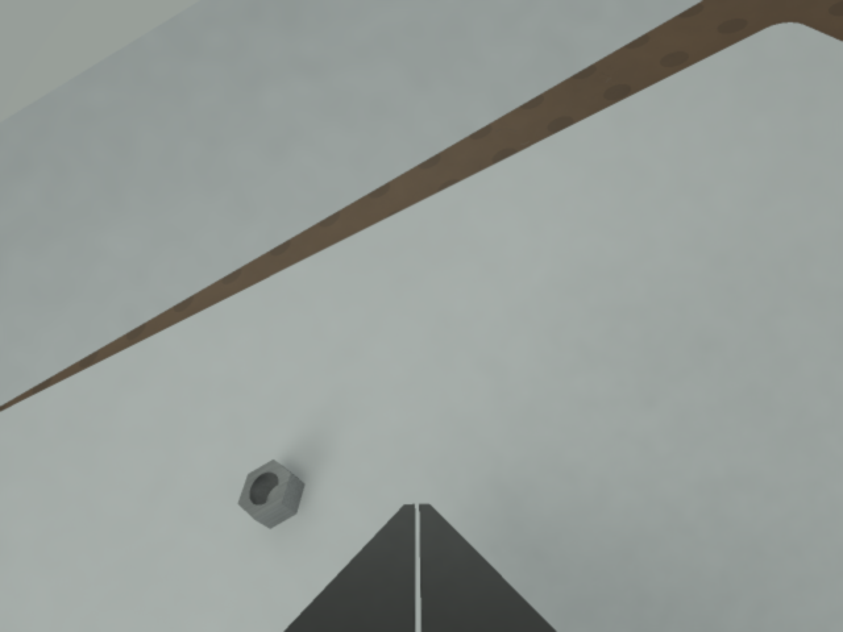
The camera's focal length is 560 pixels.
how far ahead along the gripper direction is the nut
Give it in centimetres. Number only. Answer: 8.1
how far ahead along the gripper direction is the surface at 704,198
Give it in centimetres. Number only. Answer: 9.0
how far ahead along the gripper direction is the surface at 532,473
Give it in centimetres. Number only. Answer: 4.8
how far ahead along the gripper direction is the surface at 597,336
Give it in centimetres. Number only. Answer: 7.0
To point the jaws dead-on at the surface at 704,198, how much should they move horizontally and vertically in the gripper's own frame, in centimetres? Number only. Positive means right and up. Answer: +11.1, +8.9
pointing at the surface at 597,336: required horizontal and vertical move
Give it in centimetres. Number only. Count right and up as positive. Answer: +6.4, +3.6
